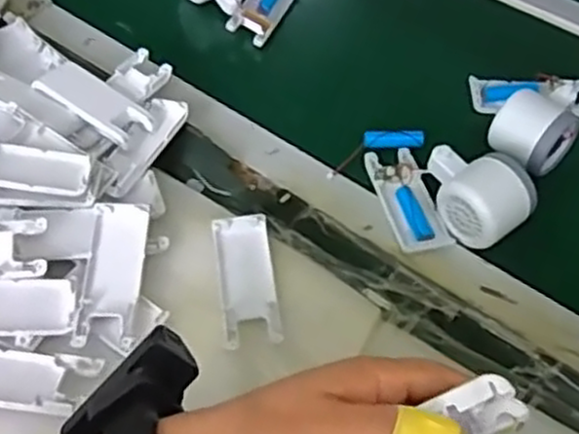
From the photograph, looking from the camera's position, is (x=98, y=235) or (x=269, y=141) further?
(x=269, y=141)

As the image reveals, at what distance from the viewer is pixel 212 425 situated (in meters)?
0.333

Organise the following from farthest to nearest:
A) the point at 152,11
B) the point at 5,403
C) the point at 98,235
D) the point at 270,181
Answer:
the point at 152,11 → the point at 270,181 → the point at 98,235 → the point at 5,403

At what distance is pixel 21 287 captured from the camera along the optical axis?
50.2 cm

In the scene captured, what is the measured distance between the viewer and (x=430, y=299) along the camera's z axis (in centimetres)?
52.5

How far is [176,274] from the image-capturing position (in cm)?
52.3

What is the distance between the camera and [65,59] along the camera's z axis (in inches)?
25.62

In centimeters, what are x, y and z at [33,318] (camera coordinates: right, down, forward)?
(-17.0, 6.7, 50.1)

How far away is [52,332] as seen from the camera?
1.646ft

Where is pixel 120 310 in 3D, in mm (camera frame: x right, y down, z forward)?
(-113, 63, 504)

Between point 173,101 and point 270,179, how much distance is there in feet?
0.361

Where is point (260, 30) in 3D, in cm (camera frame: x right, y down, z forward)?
(-2.8, -18.0, 70.8)

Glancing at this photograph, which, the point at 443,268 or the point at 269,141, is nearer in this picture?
the point at 443,268

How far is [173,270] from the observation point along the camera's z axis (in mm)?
526

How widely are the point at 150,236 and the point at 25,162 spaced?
4.30 inches

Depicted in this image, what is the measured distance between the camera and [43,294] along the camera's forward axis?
0.506m

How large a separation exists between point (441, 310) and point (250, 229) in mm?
150

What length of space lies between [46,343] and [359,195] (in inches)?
10.01

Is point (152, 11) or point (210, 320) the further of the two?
point (152, 11)

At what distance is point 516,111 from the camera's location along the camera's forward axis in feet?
1.906

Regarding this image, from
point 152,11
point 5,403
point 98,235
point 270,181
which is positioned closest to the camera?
point 5,403

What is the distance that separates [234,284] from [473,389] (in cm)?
22.9

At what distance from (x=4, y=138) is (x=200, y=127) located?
15.1 centimetres
